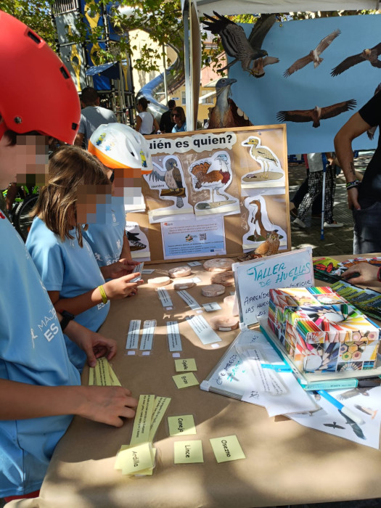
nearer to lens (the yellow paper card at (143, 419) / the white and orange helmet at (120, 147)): The yellow paper card
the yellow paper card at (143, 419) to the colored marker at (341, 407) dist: 1.5 feet
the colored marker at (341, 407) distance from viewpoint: 3.5 feet
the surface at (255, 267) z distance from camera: 4.5 feet
